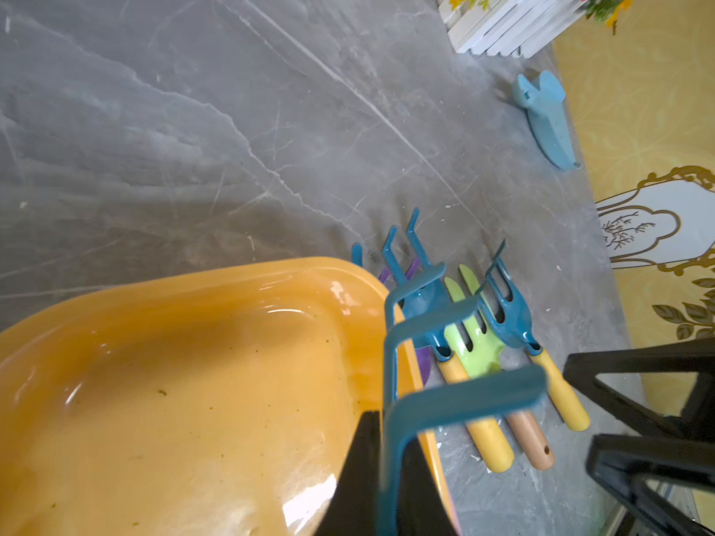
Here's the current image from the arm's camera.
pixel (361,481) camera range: 3 inches
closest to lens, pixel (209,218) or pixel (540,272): pixel (209,218)
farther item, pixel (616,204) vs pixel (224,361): pixel (616,204)
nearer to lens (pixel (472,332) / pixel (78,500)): pixel (78,500)
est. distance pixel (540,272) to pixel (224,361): 14 inches
